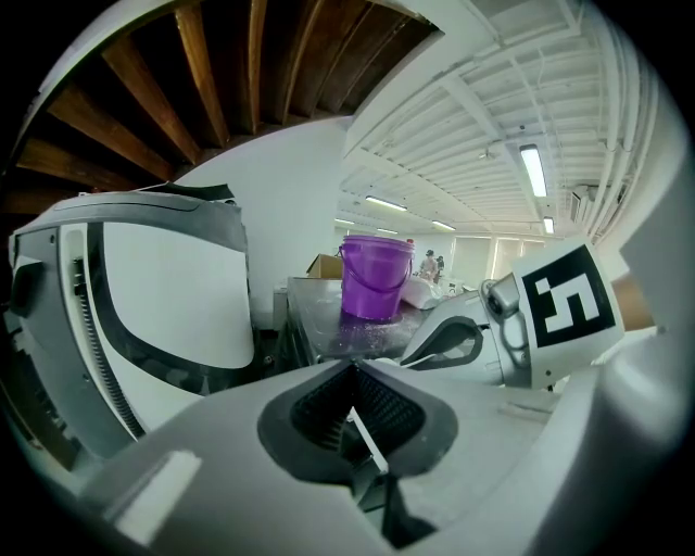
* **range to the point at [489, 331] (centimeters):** 11.3
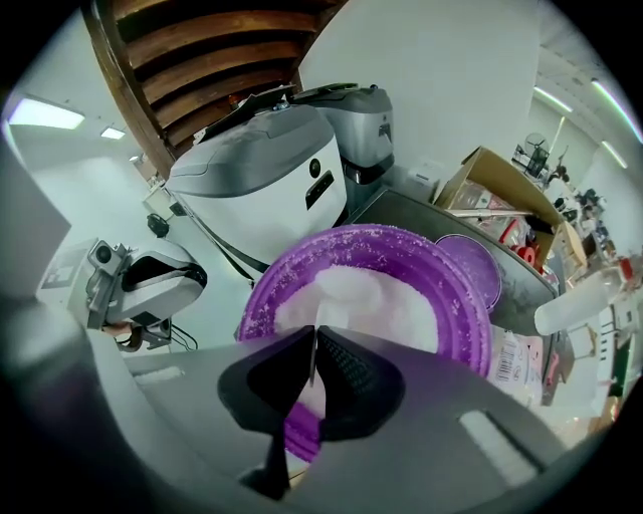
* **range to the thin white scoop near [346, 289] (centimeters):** 15.0
